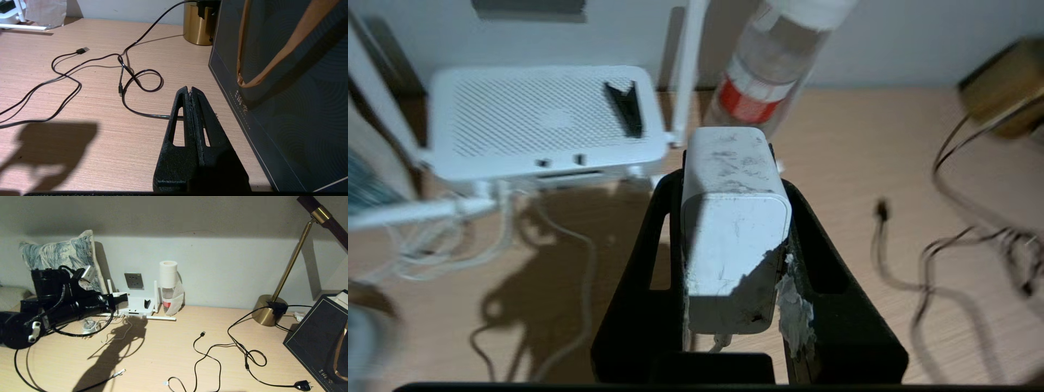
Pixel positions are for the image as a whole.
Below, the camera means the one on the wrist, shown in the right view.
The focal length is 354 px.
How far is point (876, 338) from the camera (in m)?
0.068
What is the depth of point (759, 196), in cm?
9.2
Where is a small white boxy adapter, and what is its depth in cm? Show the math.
Location: (735, 228)
Edge pixels: (682, 231), (789, 231)
Size in pixels = 789 - 682 = 107 px
Physical size ≈ 2.9 cm
Depth = focal length × physical size / size in pixels = 354 × 2.9 / 107 = 9.6 cm
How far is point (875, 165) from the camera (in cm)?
44.3
